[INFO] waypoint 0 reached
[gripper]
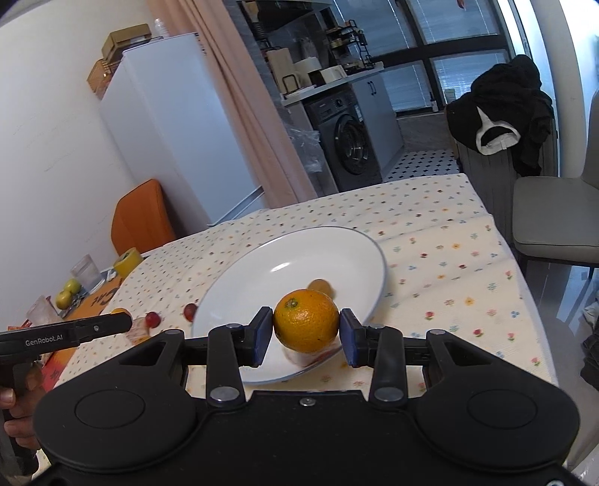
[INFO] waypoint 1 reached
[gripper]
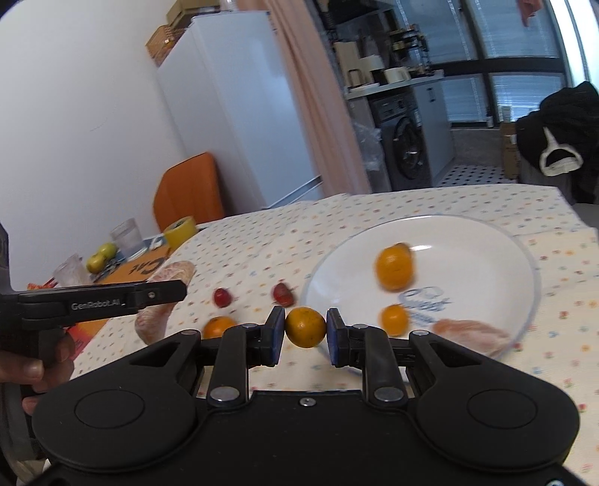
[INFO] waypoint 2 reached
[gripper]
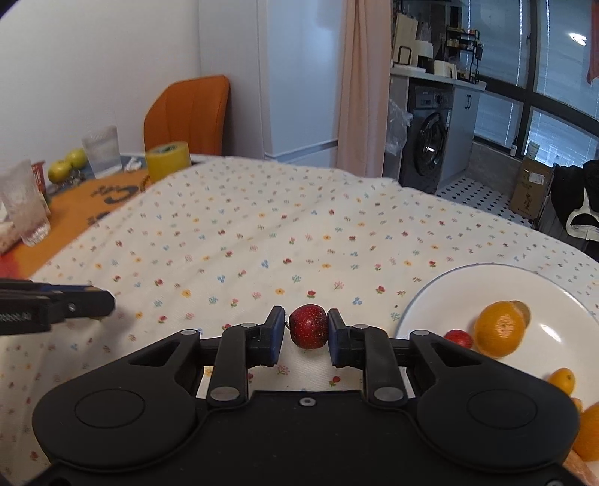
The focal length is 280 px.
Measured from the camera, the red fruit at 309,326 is 5.5 inches away.
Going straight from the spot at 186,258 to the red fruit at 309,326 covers 6.9 inches.
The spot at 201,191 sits 14.9 inches from the camera.
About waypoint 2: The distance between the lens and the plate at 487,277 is 7.5 inches.
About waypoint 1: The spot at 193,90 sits 38.7 inches from the camera.
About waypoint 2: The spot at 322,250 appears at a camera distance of 10.8 inches.
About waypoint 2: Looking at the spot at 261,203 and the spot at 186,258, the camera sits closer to the spot at 186,258.
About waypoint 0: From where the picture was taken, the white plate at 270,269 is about 13.6 inches away.
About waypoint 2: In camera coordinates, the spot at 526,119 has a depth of 66.8 inches.
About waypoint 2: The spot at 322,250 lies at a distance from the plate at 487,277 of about 6.1 inches.
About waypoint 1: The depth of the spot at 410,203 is 16.7 inches.
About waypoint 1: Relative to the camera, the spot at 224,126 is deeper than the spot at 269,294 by 25.8 inches.
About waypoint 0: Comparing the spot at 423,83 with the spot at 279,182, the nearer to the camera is the spot at 279,182.
